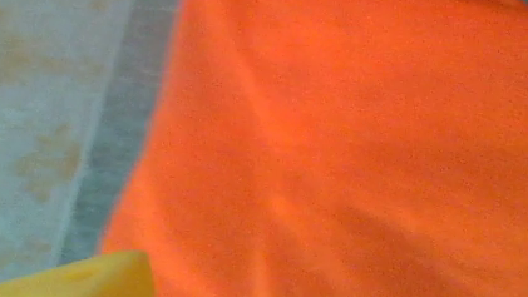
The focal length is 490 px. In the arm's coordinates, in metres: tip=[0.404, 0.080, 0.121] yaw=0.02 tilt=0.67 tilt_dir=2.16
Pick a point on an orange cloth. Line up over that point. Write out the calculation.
Orange cloth: pixel (376, 129)
Spot straight below the gripper: (416, 216)
Offset right in the picture ~ -0.010 m
Offset up in the picture ~ 0.025 m
Picture right, in the arm's axes = (cos(yaw), sin(yaw)) = (cos(0.02), sin(0.02)) = (1.000, 0.020)
Picture up, in the arm's axes = (-sin(yaw), cos(yaw)) = (-0.020, 1.000)
Move = offset right * picture right + offset up * picture up = -0.010 * (1.000, 0.020) + 0.025 * (-0.020, 1.000) = (-0.011, 0.025) m
New position = tip + move = (0.404, 0.080) + (-0.011, 0.025) = (0.393, 0.105) m
Length of the move = sqrt((-0.011)**2 + 0.025**2) = 0.027 m
Lined up already (within 0.02 m)? 0.027 >= 0.02, so no
